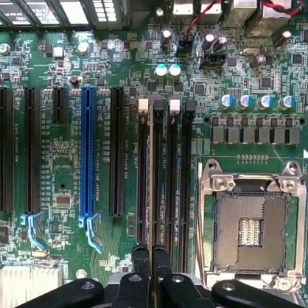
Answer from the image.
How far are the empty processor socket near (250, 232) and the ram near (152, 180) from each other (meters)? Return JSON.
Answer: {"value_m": 0.080}
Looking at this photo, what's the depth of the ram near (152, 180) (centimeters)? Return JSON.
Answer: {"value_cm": 20.3}
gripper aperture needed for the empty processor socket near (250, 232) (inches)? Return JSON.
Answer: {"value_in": 1.9}
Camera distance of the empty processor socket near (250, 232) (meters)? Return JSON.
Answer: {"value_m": 0.205}
